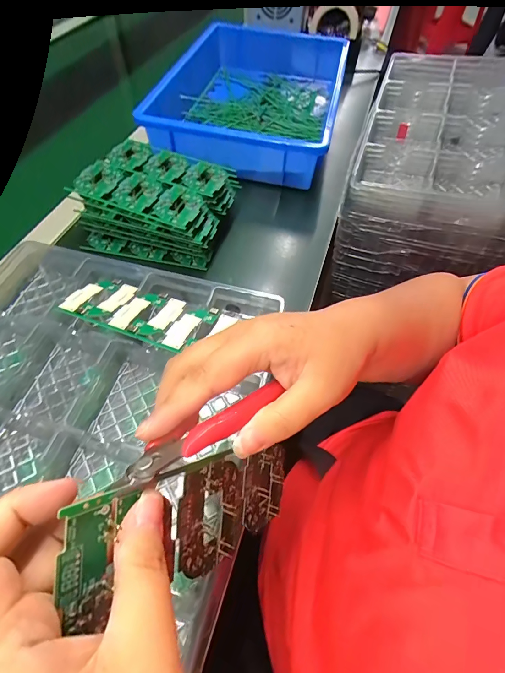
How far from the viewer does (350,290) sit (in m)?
0.576

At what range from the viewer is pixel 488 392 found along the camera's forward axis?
0.699 ft

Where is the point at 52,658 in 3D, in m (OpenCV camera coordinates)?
(-0.058, 0.093, 0.101)

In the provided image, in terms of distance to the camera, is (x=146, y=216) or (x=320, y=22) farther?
(x=320, y=22)

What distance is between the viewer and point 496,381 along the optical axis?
21.3 cm

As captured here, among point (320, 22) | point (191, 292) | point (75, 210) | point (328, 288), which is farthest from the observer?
point (320, 22)

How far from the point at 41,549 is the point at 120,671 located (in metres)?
0.050

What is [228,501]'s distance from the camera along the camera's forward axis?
20.5 cm

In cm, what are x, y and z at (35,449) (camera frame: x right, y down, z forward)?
(-19.5, 10.2, 31.5)

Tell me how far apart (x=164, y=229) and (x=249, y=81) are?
53.1 cm

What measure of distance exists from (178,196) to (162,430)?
333 mm

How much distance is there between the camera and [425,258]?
0.471 metres

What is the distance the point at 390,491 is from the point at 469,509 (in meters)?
0.044

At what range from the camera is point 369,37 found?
879mm

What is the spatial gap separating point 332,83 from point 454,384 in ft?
2.450

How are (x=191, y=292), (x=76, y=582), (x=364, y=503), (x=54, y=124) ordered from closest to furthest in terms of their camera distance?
(x=76, y=582), (x=364, y=503), (x=191, y=292), (x=54, y=124)

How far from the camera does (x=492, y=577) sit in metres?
0.165

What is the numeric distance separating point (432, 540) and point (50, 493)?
186 millimetres

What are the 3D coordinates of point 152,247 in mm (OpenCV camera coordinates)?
(-130, -116, 455)

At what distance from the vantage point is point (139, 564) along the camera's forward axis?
128 millimetres

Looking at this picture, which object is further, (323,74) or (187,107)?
(323,74)

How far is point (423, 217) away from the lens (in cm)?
41.8
